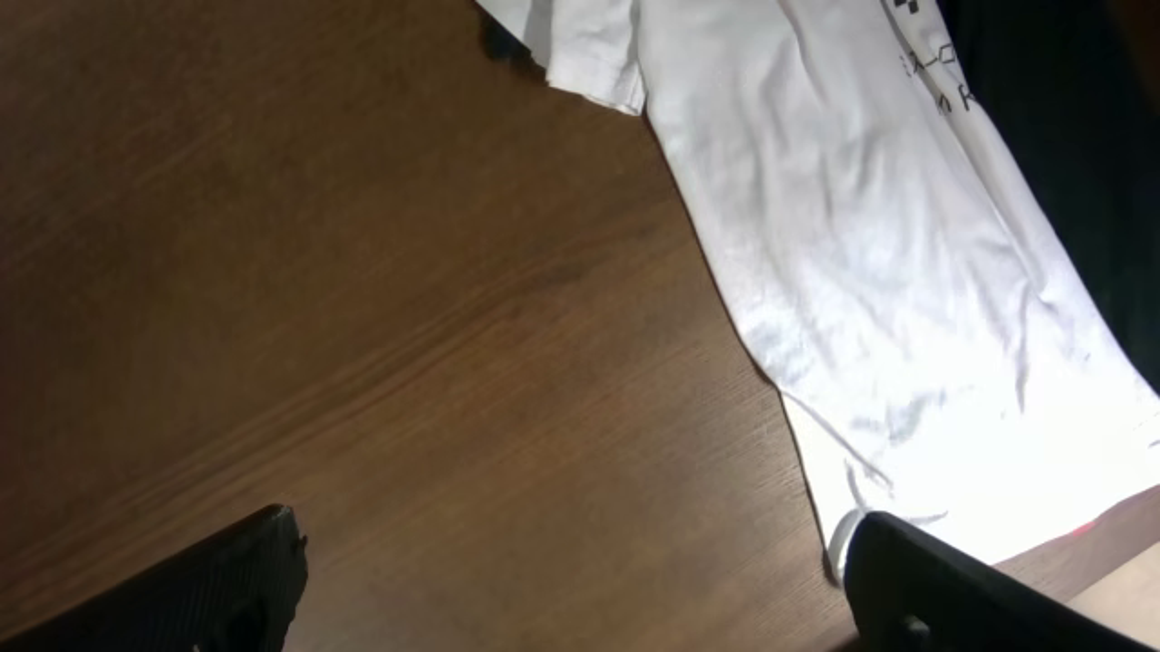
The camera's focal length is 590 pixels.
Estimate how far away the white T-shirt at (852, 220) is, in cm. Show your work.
Real size ≈ 19.5 cm
Edges: (725, 300), (994, 132)
Size in pixels = √((994 − 725)² + (300 − 132)²) = 317 px
Depth = focal length × real size / size in pixels = 590 × 19.5 / 317 = 36.3 cm
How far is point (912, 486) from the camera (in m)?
0.383
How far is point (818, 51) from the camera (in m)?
0.341
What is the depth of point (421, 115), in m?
0.345
